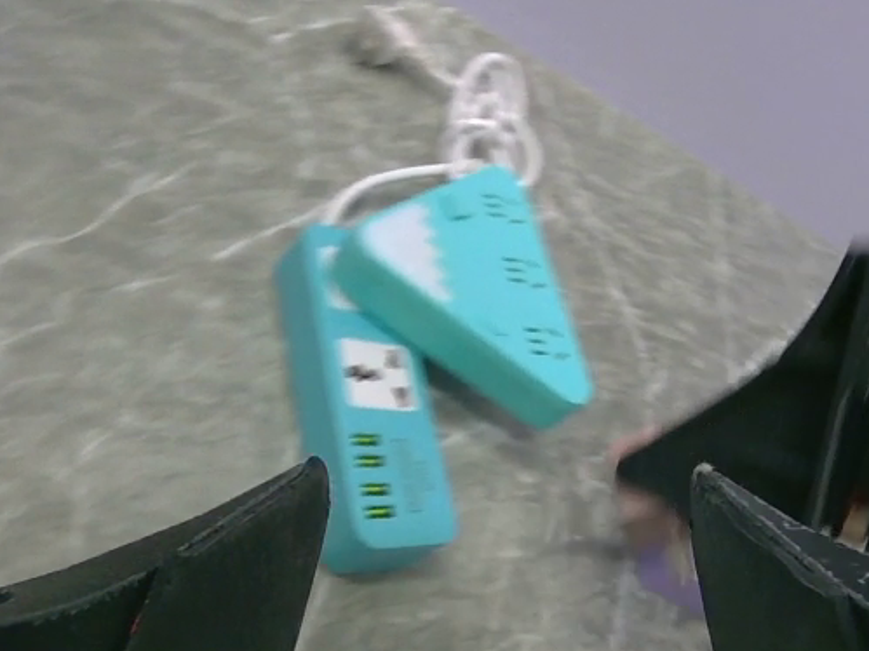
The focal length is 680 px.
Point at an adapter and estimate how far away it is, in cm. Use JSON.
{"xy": [359, 387], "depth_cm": 29.1}
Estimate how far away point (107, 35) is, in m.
0.34
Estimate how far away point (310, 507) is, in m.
0.14
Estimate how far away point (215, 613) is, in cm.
9.8
